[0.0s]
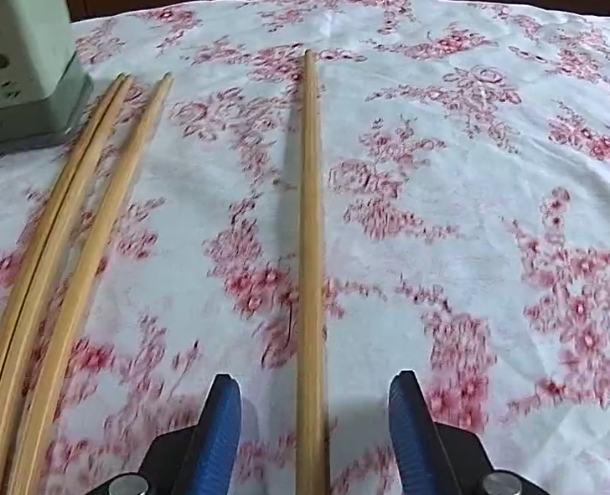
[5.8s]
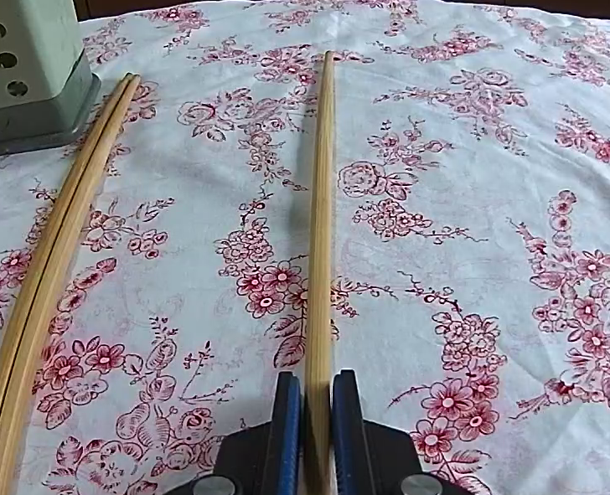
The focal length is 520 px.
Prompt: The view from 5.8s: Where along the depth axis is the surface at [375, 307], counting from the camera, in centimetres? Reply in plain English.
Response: About 14.9cm.

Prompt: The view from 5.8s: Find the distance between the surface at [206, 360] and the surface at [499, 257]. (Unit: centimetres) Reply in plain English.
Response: Around 9.8cm.

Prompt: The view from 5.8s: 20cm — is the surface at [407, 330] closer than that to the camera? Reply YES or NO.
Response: YES

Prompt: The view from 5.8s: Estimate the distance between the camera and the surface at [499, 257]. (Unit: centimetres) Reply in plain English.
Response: 16.1cm.

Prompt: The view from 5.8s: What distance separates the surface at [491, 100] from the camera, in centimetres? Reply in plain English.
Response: Looks like 22.7cm.

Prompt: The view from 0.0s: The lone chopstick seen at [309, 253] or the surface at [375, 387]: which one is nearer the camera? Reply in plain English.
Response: Going with the surface at [375, 387].

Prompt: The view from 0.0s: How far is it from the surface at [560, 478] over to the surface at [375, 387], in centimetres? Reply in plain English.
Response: About 5.5cm.

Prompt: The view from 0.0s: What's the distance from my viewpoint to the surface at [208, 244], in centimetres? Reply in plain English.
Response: 16.6cm, roughly.

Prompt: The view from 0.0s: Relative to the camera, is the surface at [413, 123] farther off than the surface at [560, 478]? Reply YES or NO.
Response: YES

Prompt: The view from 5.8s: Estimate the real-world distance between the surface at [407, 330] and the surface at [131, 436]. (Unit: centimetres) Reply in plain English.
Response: That's roughly 8.1cm.

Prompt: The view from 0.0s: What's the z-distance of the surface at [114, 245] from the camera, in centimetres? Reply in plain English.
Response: Maybe 16.7cm.

